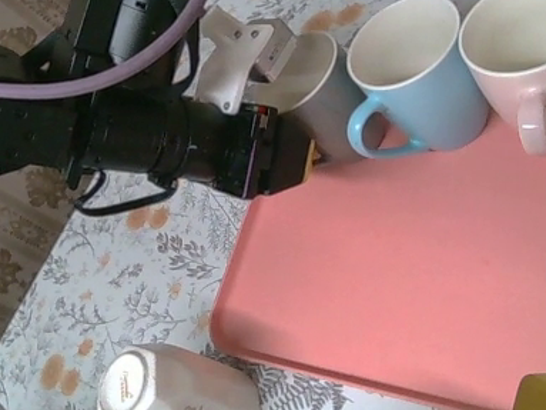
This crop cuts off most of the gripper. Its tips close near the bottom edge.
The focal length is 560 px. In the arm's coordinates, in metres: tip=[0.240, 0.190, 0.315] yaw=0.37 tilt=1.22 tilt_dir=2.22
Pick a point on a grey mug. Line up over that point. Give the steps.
Grey mug: pixel (320, 90)
Spot straight below the gripper: below the image
Offset right in the image ≈ -0.055 m
Offset up in the image ≈ 0.299 m
Image right, in the arm's axes = (cos(yaw), sin(yaw)) = (cos(0.37), sin(0.37)) = (0.932, 0.362)
Image up, in the arm's axes = (-sin(yaw), cos(yaw)) = (-0.362, 0.932)
Move = offset right · image right + offset up · image up = -0.055 · (0.932, 0.362) + 0.299 · (-0.362, 0.932) = (-0.159, 0.259) m
Goal = tip + move = (0.240, 0.190) + (-0.159, 0.259) = (0.081, 0.449) m
Distance to move = √((-0.159)² + 0.259²) = 0.304 m
Already lined up (within 0.02 m)? 0.304 ≥ 0.02, so no
